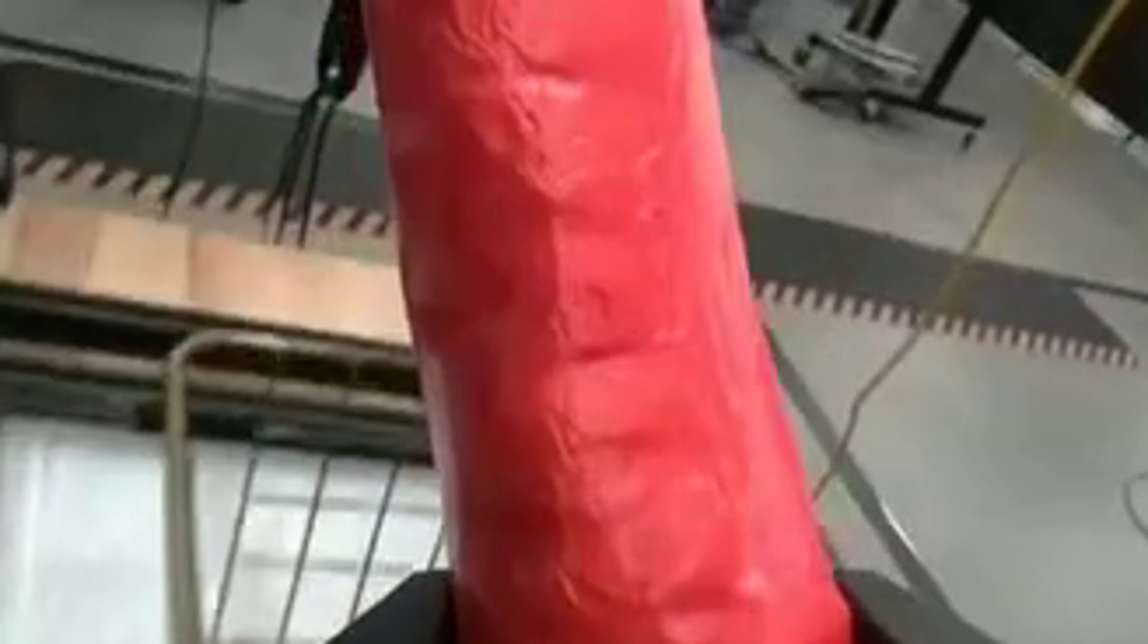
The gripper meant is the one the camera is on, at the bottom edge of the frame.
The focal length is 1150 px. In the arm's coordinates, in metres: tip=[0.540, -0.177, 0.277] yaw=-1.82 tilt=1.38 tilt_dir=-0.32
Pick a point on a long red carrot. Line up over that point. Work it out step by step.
Long red carrot: pixel (610, 463)
Spot straight below the gripper: (640, 628)
Offset right in the image: about -0.012 m
Offset up in the image: about -0.006 m (measured parallel to the ground, though from here the point appears above the landing spot)
Image right, in the arm's axes = (cos(yaw), sin(yaw)) = (cos(-1.82), sin(-1.82)) = (-0.247, -0.969)
Image up, in the arm's axes = (-sin(yaw), cos(yaw)) = (0.969, -0.247)
Move = offset right * image right + offset up * image up = -0.012 * (-0.247, -0.969) + (-0.006) * (0.969, -0.247) = (-0.003, 0.013) m
Target = tip + move = (0.540, -0.177) + (-0.003, 0.013) = (0.537, -0.164) m
Distance to move = sqrt((-0.003)^2 + 0.013^2) = 0.013 m
Lined up already (within 0.02 m)? 0.013 < 0.02, so yes
